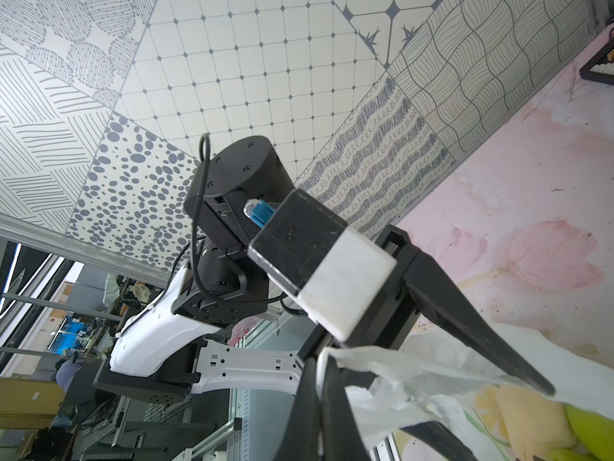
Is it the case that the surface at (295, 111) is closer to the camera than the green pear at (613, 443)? nope
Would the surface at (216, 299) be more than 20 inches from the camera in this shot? nope
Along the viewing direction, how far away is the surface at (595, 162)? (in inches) Seen from the camera, the surface at (595, 162) lies at a depth of 15 inches.
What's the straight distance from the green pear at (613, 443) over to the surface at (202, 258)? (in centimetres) The real-world distance between the green pear at (613, 443) and the surface at (202, 258) is approximately 42 centimetres.
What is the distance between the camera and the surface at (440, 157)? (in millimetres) The range from the camera to the surface at (440, 157) is 608 millimetres.
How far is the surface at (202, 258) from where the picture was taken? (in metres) The surface at (202, 258) has a depth from the camera of 0.27 metres.
